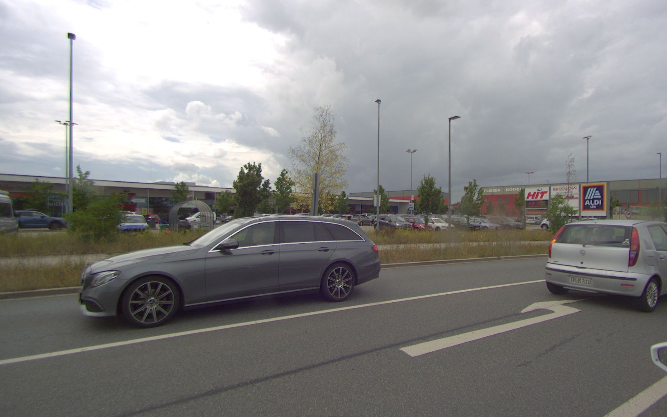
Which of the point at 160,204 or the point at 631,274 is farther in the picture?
the point at 160,204

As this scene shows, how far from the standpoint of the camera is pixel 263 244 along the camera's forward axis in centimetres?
546

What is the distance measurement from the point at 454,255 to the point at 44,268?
12.4 m

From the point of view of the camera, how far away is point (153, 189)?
61.4 meters

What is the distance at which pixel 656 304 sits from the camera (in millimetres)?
5933

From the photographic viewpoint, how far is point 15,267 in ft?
26.1

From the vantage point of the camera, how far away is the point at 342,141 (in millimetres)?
17813

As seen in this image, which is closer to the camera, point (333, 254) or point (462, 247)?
point (333, 254)

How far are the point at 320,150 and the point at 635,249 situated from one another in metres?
14.0

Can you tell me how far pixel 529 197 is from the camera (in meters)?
35.7

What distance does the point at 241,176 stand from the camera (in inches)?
840

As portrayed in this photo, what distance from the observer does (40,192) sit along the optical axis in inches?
1786

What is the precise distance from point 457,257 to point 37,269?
40.1 feet

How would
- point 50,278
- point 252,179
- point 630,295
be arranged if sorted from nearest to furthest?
point 630,295 < point 50,278 < point 252,179

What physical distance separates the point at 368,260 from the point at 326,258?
1181 millimetres

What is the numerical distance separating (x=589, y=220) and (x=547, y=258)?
163ft

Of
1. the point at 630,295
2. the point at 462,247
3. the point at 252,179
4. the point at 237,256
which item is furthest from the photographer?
the point at 252,179

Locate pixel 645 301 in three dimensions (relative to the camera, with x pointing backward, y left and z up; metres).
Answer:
(-5.63, -5.10, -1.43)

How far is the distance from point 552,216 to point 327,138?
19.3m

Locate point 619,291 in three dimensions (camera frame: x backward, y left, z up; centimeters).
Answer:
(-555, -460, -125)

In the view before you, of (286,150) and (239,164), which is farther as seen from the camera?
(239,164)

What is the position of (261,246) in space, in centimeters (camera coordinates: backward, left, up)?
(-537, 117, -53)

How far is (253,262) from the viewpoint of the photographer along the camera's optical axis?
207 inches
